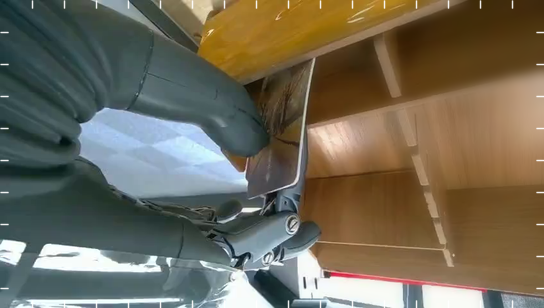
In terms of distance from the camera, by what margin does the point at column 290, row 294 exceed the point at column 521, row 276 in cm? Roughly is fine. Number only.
95

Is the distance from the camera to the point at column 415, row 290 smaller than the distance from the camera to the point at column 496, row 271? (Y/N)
N

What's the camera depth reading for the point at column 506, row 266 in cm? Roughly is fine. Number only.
19

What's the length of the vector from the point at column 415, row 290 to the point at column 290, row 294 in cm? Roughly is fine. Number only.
243

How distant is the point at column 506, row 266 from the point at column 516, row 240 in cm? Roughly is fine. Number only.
2

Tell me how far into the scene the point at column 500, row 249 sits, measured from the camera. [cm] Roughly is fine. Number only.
19

